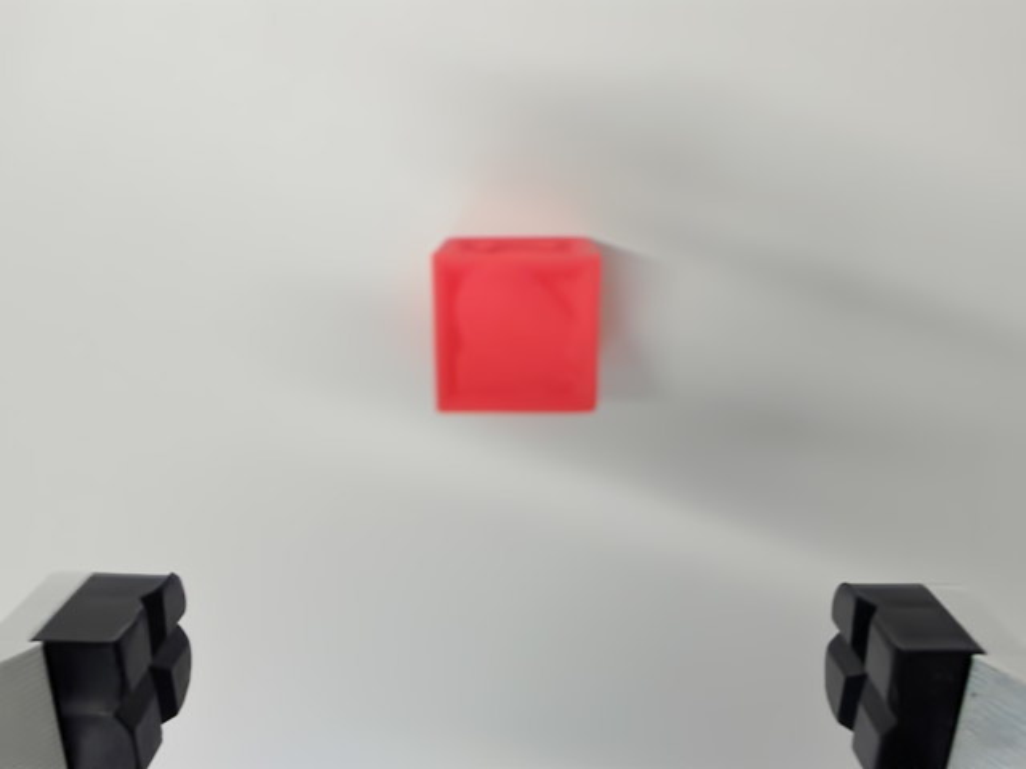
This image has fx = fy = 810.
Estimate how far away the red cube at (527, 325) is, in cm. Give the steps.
Real span ≈ 5.2 cm
Endpoints: (436, 325), (597, 325)
Span in the image = 597 - 436 = 161 px
Distance = focal length * real span / span in the image = 810 * 5.2 / 161 = 26.2 cm
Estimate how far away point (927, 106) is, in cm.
29.3
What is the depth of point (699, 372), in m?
0.323
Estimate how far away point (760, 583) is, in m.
0.351
